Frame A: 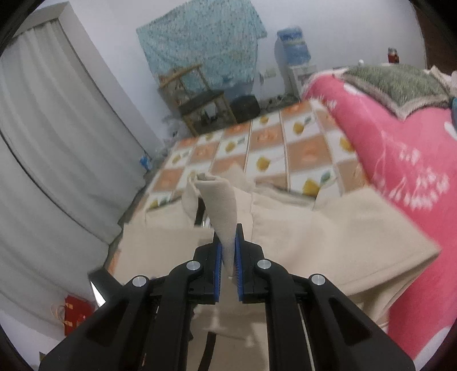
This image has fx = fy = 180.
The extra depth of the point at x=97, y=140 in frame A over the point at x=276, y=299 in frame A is 1140 mm.
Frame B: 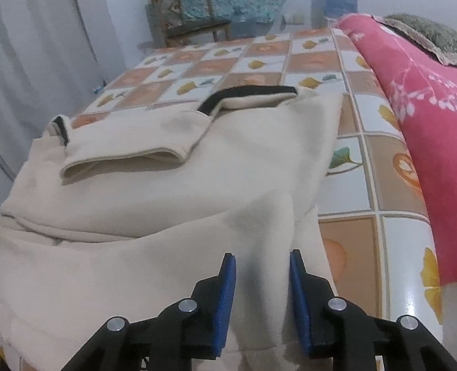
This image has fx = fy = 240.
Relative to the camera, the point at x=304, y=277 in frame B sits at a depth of 93 mm.
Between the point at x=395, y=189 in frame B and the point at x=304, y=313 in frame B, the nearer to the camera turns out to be the point at x=304, y=313 in frame B.
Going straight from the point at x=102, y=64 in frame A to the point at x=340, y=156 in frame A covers 1899 mm.
